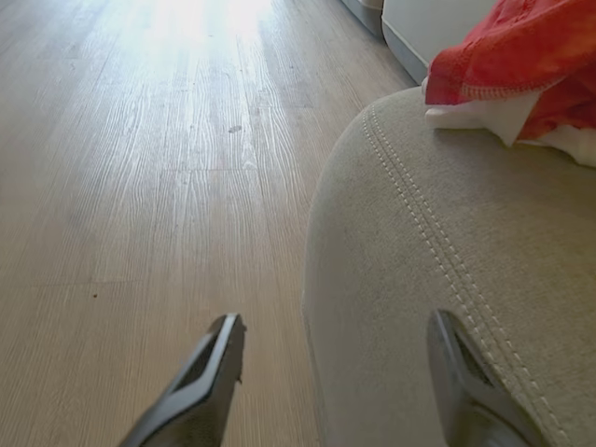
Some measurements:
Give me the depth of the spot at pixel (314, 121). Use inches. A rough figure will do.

About 43 in.

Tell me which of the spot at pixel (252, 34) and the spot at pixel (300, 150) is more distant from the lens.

The spot at pixel (252, 34).

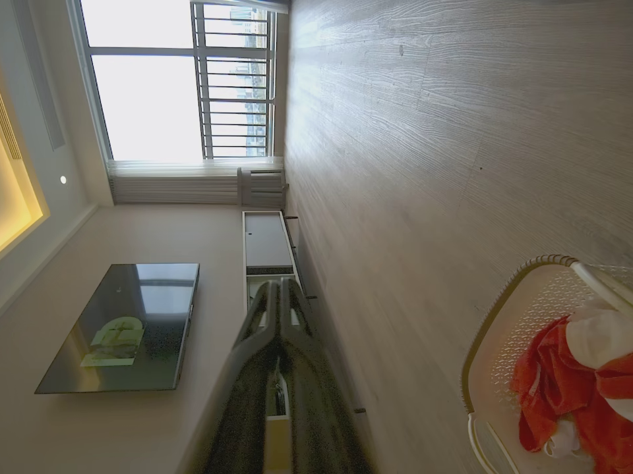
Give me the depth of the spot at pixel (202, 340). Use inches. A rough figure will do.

About 82 in.

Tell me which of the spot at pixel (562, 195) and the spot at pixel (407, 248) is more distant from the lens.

The spot at pixel (407, 248).

